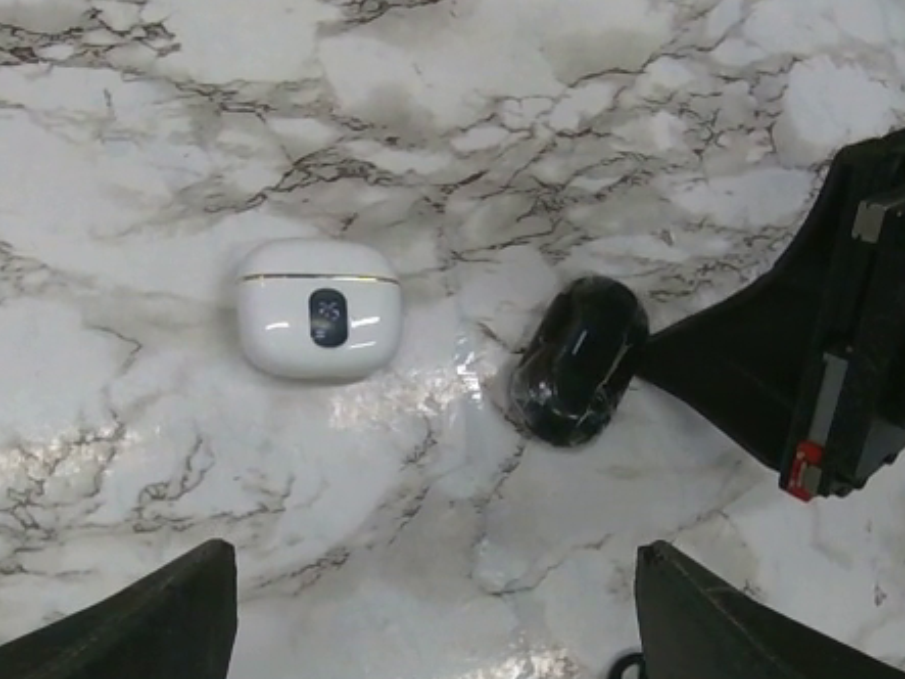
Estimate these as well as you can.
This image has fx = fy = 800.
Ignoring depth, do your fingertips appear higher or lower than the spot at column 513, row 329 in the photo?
lower
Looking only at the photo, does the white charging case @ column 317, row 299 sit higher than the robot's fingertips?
yes
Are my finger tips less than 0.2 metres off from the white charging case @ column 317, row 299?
yes
